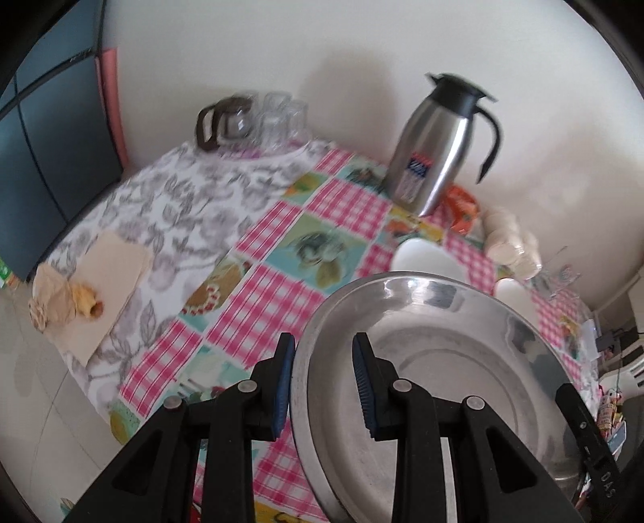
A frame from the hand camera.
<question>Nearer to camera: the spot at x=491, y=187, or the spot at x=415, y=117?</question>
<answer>The spot at x=415, y=117</answer>
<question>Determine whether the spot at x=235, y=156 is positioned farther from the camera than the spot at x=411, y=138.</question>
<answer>Yes</answer>
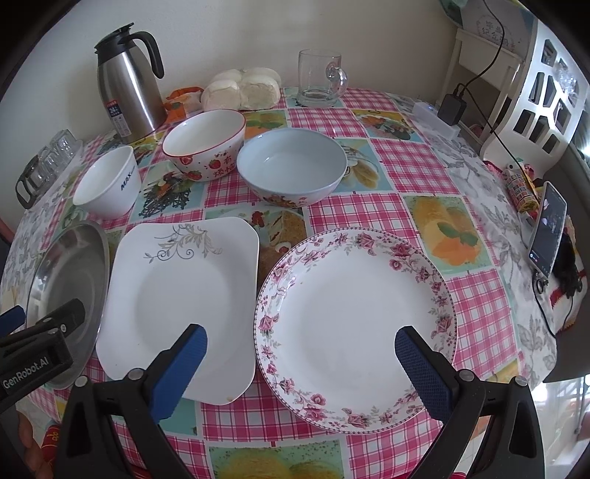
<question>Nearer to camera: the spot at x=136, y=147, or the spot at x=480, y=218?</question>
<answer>The spot at x=480, y=218</answer>
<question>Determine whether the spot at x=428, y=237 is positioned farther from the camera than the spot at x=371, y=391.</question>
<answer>Yes</answer>
